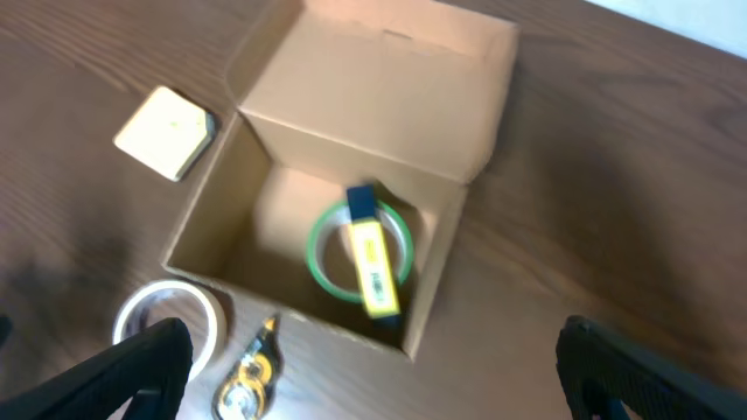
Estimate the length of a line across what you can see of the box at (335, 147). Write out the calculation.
Actual size ~ 19.4 cm
Edges: (235, 114), (466, 192)
Apparent size = sqrt((466 - 235)**2 + (192 - 114)**2) = 244 px
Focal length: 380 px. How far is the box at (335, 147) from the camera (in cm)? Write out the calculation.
Depth = focal length * actual size / apparent size = 380 * 19.4 / 244 = 30.2 cm
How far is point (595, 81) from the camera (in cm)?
42.5
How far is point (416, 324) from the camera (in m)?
0.28
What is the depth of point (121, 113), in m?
0.41
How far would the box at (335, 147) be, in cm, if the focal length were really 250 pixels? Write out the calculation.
Depth = focal length * actual size / apparent size = 250 * 19.4 / 244 = 19.9 cm
